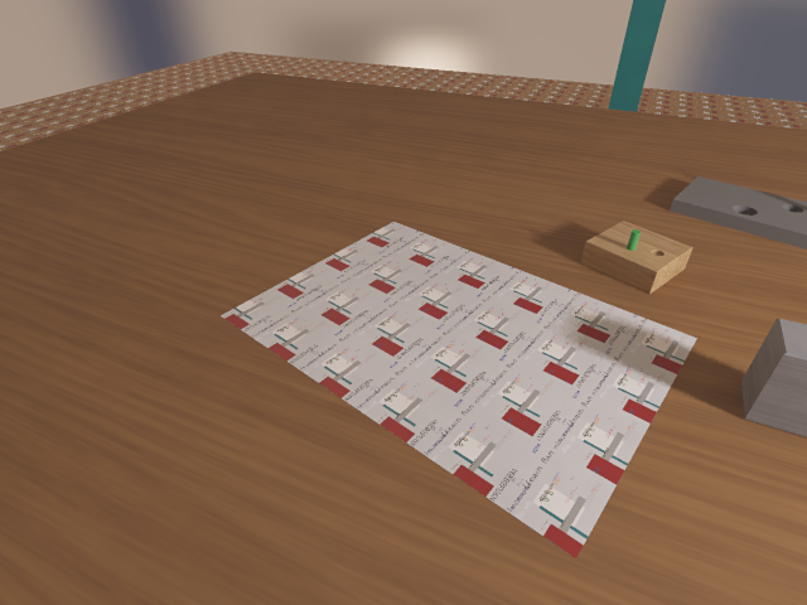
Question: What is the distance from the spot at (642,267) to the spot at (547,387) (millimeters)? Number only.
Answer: 155

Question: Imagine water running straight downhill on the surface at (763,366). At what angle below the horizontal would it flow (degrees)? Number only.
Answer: 90

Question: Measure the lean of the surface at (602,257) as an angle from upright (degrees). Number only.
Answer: 0

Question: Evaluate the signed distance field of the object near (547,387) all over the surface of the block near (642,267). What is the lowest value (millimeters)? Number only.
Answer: 35

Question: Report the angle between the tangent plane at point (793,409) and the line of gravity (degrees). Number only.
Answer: 0

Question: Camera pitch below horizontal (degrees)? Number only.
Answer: 36

